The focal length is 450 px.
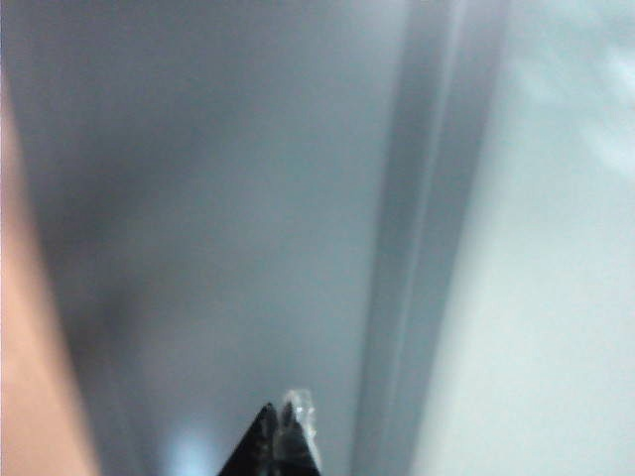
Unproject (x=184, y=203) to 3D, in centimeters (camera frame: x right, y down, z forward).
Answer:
(-9.3, -2.2, 30.1)

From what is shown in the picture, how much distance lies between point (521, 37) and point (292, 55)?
13.0 cm

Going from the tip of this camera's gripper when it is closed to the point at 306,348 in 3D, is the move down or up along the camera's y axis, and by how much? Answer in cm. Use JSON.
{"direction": "down", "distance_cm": 5.7}

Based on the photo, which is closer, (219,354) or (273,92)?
(273,92)

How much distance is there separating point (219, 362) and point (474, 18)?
31.2 cm

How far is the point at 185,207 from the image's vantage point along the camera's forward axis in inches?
11.89

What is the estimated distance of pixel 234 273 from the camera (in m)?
0.34

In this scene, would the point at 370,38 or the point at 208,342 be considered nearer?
the point at 370,38

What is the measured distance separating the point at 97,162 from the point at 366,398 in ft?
0.94

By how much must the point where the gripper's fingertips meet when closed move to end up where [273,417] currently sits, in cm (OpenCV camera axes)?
(-0.1, -0.2, -0.7)

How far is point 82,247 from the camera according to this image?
1.016 feet

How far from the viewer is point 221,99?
0.27 metres

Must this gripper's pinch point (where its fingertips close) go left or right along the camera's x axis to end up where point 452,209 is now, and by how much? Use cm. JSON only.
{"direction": "right", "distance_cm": 9.8}

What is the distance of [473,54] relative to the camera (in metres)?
0.26

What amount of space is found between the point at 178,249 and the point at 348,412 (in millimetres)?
212

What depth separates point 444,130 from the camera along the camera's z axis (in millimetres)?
283

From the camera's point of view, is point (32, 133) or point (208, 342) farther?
point (208, 342)

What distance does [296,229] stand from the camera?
316 millimetres

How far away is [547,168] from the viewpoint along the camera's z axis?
0.986 ft

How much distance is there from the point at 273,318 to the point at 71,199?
0.545 feet

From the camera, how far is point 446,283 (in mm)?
343

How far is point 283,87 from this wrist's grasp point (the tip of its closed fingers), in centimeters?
20.9

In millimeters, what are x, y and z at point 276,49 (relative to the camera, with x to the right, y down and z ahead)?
(-26, -105, 252)

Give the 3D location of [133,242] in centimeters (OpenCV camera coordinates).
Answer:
(-13.2, 0.4, 31.5)

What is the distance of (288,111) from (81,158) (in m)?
0.13
